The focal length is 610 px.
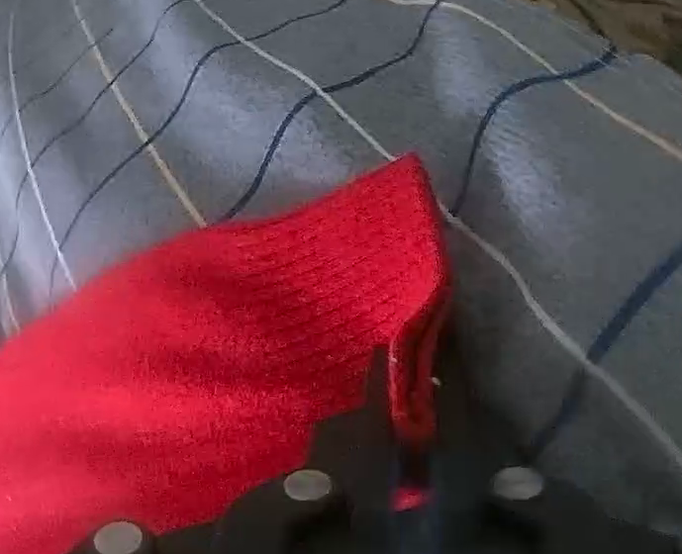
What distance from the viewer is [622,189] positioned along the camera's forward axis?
0.11 m

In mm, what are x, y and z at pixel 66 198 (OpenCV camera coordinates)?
(-106, -27, 216)

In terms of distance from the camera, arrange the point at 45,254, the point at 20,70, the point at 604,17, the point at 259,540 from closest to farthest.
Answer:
the point at 259,540 → the point at 45,254 → the point at 20,70 → the point at 604,17

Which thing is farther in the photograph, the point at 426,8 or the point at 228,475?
the point at 426,8

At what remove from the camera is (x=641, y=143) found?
110 millimetres

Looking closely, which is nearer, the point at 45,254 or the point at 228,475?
the point at 228,475

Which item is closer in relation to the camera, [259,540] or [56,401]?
[259,540]

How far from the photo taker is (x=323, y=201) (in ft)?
0.44

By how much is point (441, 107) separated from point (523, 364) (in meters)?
0.07

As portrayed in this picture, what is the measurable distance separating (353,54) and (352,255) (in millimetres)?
71

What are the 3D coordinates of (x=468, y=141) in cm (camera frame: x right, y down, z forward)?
(2.8, -3.0, 12.9)

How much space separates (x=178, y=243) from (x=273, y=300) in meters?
0.04

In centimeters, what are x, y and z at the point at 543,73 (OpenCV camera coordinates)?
(4.7, -4.7, 13.1)

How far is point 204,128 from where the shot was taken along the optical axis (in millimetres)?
180

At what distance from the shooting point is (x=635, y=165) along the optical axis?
10.8 cm

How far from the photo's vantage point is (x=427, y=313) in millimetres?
112

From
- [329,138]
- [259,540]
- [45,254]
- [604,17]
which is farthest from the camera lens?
[604,17]

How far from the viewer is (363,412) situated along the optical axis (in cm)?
9.7

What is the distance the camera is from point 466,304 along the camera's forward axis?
0.373ft

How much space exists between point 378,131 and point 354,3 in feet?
0.23

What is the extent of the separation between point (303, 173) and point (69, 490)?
0.350 feet

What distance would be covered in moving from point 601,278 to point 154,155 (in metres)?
0.14

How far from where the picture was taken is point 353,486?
81 millimetres
